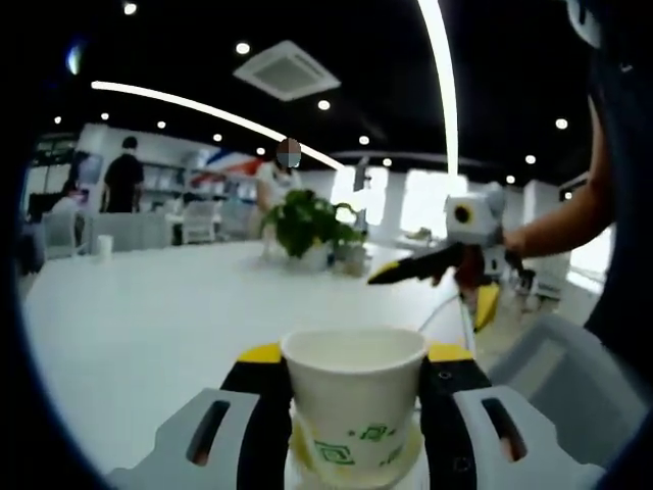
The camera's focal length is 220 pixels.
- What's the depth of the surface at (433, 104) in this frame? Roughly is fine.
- approx. 256 cm
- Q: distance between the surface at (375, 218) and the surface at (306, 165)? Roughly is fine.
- approx. 282 cm
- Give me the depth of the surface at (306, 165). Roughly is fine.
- approx. 641 cm
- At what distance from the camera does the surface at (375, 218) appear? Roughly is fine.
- approx. 580 cm
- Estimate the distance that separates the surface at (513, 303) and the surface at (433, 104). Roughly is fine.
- approx. 345 cm
